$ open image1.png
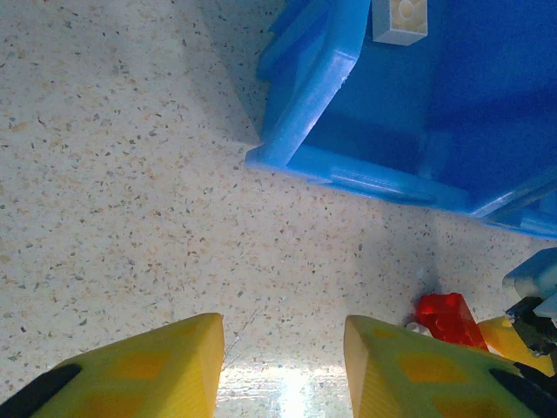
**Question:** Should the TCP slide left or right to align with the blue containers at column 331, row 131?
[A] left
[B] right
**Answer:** B

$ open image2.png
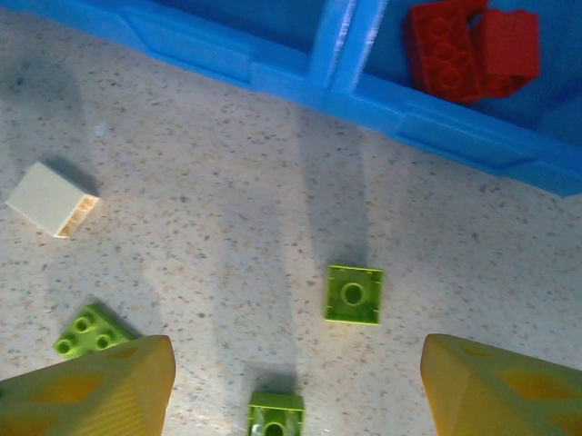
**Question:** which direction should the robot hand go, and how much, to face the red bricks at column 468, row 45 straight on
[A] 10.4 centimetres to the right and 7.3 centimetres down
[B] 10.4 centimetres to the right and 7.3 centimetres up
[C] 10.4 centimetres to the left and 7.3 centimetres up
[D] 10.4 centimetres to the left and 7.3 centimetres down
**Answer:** B

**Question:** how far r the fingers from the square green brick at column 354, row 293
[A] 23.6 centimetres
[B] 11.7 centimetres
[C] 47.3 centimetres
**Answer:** B

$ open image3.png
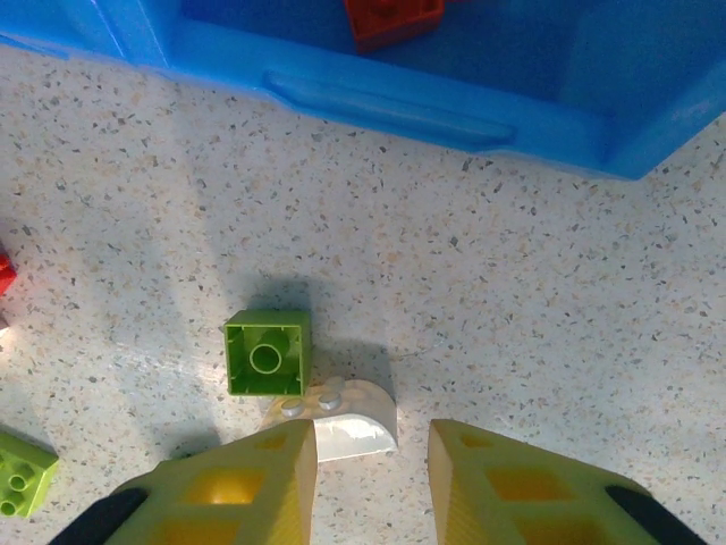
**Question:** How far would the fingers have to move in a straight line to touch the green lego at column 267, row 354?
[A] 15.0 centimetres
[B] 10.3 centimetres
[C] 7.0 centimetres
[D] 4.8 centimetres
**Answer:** B

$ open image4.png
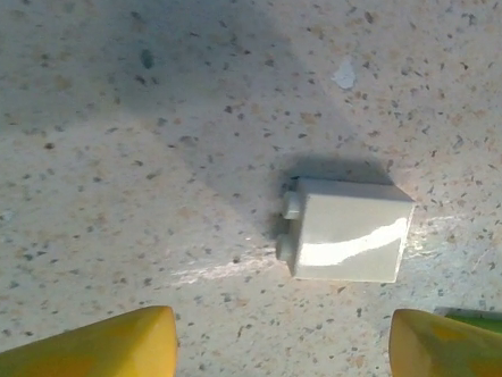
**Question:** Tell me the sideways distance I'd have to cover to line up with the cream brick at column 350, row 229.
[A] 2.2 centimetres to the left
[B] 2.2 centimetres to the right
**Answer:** B

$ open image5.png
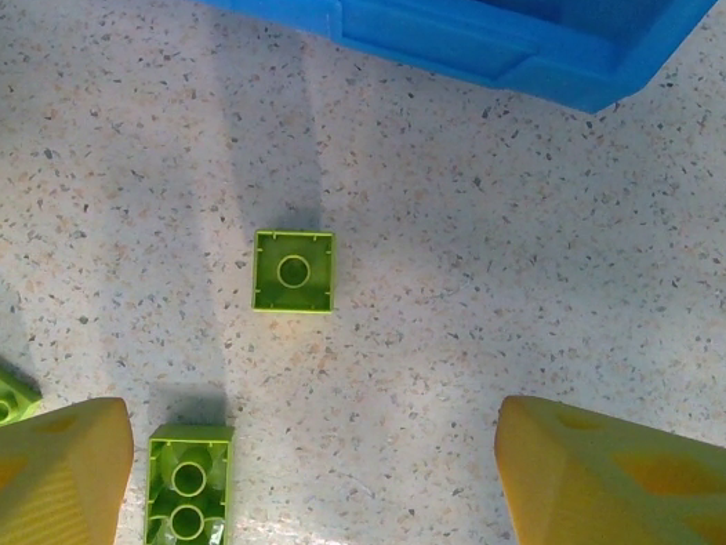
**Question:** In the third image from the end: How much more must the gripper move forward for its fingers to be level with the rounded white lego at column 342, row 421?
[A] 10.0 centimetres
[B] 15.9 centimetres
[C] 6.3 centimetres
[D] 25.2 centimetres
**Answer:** C

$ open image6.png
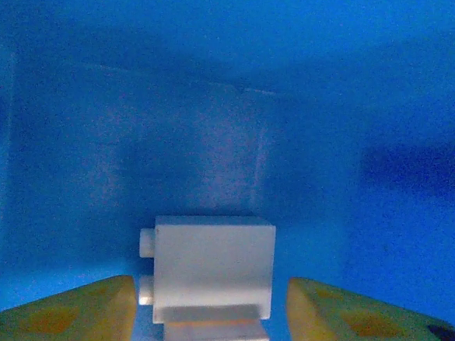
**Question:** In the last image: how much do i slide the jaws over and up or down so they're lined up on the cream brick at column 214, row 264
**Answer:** 0.1 centimetres to the right and 0.8 centimetres up.

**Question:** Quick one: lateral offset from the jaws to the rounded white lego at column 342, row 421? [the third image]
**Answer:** 1.1 centimetres to the left.

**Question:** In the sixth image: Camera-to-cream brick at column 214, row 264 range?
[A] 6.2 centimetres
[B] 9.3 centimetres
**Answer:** B

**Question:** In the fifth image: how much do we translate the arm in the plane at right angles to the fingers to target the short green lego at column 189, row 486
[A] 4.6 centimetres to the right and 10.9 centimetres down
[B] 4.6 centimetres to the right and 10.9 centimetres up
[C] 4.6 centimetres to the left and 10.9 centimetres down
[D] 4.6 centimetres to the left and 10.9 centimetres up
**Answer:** C

